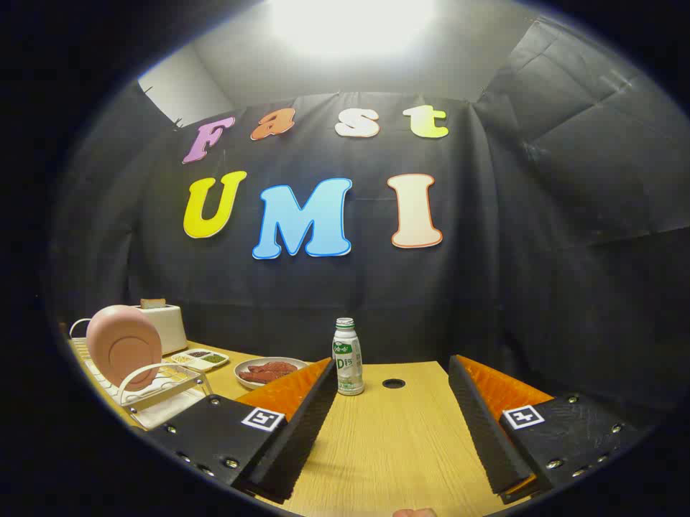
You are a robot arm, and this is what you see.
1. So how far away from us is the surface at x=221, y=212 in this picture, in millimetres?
Approximately 777 mm.
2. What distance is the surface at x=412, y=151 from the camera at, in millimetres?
I'd estimate 770 mm.
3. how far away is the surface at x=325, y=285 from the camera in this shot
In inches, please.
The depth is 28.1 in.
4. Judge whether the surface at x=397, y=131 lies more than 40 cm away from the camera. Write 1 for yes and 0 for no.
1
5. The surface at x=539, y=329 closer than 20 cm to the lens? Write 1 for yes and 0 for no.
0
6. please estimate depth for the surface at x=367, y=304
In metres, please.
0.699 m or so.
